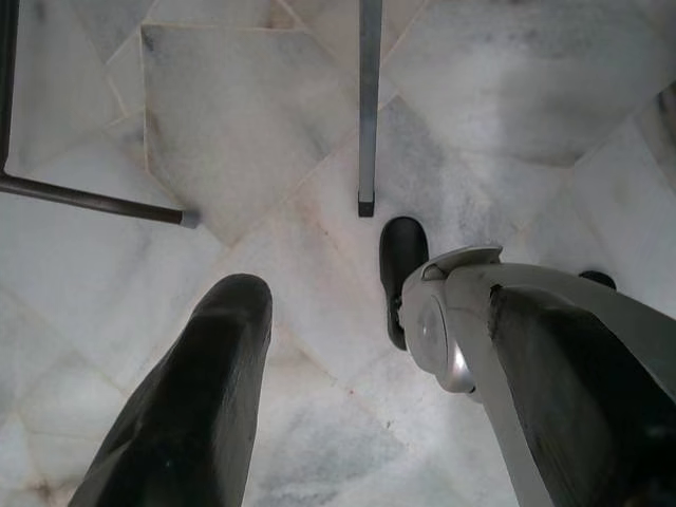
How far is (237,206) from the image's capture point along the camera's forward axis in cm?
64.3

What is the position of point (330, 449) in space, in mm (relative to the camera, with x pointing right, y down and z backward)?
(-20, 305, -670)

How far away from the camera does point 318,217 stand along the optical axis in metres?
0.639

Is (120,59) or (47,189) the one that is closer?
(47,189)

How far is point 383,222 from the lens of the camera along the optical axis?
63.7cm

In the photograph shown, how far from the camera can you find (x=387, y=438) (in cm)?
66.4

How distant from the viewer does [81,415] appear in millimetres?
688

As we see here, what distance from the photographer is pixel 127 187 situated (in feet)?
2.120

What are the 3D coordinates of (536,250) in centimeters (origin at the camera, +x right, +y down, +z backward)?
(28.6, -0.5, -63.5)

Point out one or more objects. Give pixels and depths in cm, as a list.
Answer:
- rack [369,106]: 44.4 cm

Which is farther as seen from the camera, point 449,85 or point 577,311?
point 449,85

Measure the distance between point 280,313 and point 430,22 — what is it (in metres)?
0.474

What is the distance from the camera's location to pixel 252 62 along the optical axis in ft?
2.036

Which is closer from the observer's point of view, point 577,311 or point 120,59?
point 577,311

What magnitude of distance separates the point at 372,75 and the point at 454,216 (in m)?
0.289

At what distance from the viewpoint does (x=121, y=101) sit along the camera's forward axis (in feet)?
2.076

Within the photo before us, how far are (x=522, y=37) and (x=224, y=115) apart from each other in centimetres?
44.1

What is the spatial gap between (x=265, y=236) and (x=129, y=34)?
354 mm
